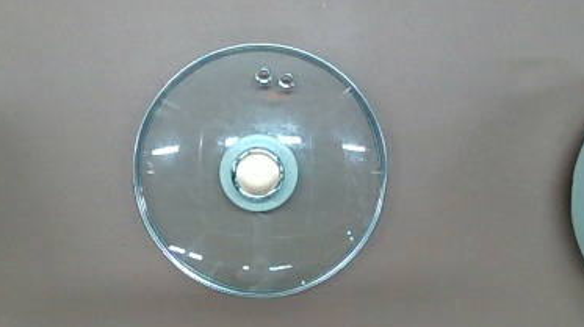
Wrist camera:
I need the width of the lid at [262, 146]. Use inches. Answer: 9.4
how far away is the lid at [262, 146] from the camera in this shot
Use inches. Answer: 21.5
